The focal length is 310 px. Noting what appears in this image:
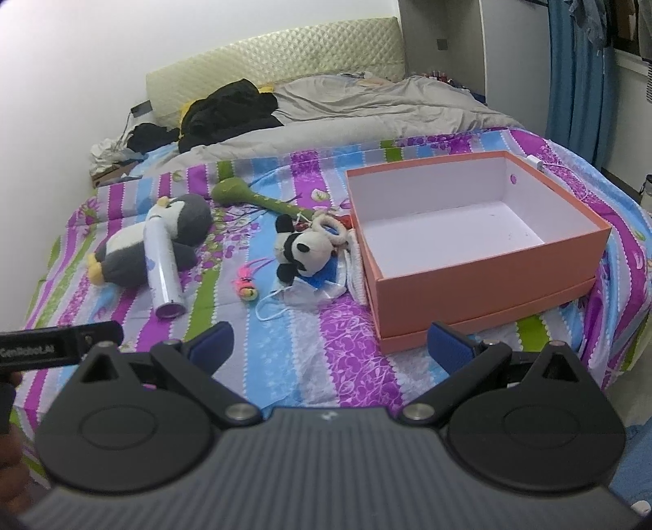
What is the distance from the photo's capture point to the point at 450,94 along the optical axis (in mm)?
1118

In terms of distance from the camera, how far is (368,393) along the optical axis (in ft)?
1.037

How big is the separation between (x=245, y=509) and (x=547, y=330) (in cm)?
42.7

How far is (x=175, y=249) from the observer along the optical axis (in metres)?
0.562

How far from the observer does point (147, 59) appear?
5.079ft

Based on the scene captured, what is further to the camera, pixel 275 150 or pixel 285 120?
pixel 285 120

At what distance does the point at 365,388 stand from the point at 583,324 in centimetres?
33.3

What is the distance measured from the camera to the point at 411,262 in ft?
1.574

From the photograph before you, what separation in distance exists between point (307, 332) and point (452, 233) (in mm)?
316

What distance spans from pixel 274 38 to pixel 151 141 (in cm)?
106.0

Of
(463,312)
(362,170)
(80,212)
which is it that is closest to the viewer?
(463,312)

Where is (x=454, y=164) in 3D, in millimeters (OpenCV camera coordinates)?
(240, -172, 532)

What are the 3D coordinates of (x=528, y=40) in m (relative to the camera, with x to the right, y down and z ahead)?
(1.433, -1.549, 1.410)

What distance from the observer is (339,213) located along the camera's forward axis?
0.635m

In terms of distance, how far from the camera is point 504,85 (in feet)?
5.339

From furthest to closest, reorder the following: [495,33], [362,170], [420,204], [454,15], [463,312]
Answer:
[454,15] > [495,33] > [420,204] > [362,170] > [463,312]

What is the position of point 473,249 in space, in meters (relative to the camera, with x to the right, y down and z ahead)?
(0.244, -0.009, 0.477)

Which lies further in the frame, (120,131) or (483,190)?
(120,131)

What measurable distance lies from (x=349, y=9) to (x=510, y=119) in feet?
4.938

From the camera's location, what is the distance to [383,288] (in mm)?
291

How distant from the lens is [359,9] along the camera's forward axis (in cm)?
162.9

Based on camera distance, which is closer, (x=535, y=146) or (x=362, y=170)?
(x=362, y=170)

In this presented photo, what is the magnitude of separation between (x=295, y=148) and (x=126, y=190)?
57.8cm
